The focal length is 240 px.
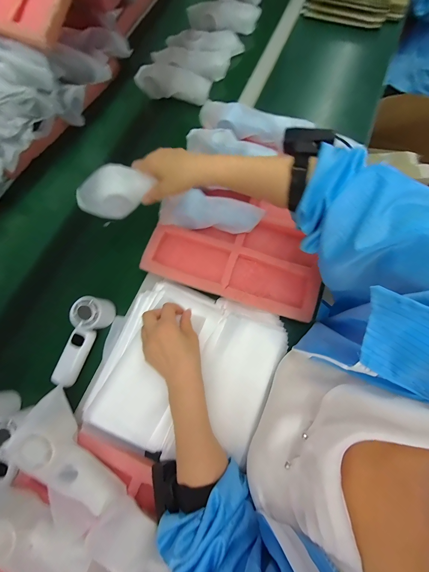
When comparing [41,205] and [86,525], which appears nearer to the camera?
[86,525]

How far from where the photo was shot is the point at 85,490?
1.082 ft

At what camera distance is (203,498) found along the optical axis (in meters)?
0.29

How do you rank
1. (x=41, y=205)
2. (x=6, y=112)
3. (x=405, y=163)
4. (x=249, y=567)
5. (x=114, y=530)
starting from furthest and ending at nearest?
(x=405, y=163)
(x=41, y=205)
(x=6, y=112)
(x=114, y=530)
(x=249, y=567)

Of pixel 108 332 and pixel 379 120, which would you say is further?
pixel 379 120

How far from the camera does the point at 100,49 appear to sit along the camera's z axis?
0.61m

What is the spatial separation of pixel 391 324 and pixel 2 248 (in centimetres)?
78.7

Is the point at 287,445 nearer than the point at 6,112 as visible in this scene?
Yes

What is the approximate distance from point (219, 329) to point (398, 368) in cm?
25.9

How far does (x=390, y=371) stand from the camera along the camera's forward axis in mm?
191

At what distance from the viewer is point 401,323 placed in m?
0.19

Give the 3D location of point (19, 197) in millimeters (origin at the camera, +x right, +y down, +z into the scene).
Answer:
(-476, -215, 581)

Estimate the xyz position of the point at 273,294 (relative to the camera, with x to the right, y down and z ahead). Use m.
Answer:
(0.110, 0.016, 0.448)

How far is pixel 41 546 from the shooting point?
31.2 centimetres

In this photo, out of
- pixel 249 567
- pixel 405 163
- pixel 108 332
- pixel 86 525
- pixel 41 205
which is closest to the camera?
pixel 249 567

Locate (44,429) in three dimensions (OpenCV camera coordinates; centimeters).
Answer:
(-23.1, 19.5, 32.4)

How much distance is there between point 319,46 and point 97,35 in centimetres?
65.4

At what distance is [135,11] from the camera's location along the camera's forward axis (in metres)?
0.72

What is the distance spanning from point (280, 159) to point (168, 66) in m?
0.51

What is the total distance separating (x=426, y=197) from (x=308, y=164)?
0.14m

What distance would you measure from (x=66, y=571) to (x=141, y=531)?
0.11 meters

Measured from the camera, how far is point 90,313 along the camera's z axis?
1.339 feet

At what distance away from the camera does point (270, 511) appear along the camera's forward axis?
24.8cm
